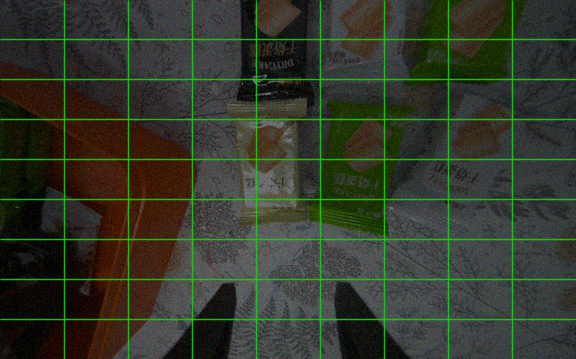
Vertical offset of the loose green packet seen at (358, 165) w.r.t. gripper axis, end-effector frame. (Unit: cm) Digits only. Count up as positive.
3.7
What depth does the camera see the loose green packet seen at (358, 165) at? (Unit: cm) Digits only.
13.3
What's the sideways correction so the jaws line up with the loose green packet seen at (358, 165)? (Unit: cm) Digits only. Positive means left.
-4.7
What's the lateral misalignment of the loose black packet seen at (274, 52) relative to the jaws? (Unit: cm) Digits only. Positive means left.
0.8
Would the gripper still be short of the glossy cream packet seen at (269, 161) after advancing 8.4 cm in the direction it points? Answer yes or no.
no
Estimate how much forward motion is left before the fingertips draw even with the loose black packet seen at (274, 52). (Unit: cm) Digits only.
8.5
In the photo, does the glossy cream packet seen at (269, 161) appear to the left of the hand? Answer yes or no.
yes
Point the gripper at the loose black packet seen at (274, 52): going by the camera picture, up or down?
up
